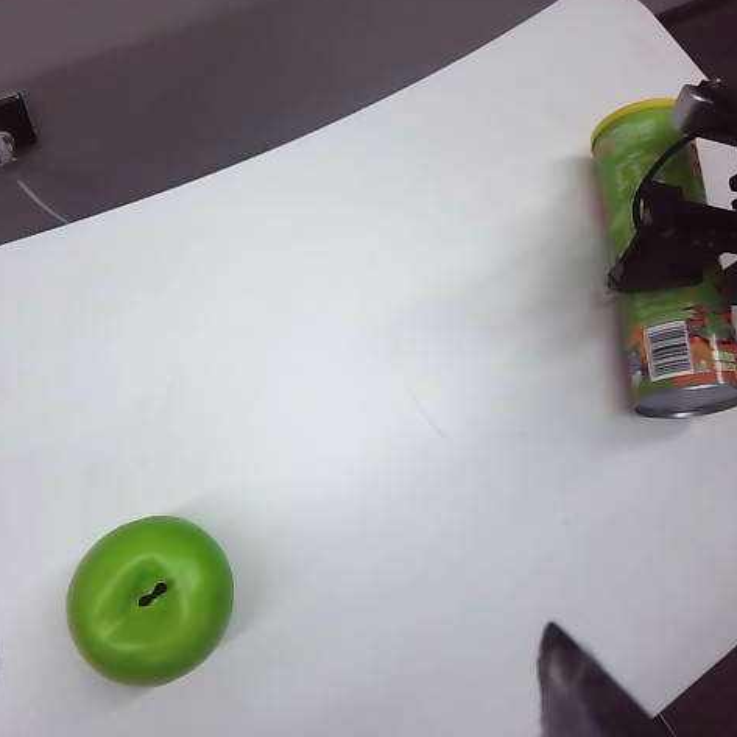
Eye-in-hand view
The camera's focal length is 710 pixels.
Question: If a tool sweeps the apple @ (150, 597) rightward in the camera image, does the apple @ (150, 597) get closer to the can @ (672, 320)? Return JSON.
Answer: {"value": "yes"}

Question: To put the apple @ (150, 597) at the image centre by sliding the object itself, should it move right or left? Return JSON.
Answer: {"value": "right"}

Question: If you cropped rows off the top of the photo one at a time, which of the can @ (672, 320) or the apple @ (150, 597) would disappear first? Return JSON.
Answer: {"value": "the can"}

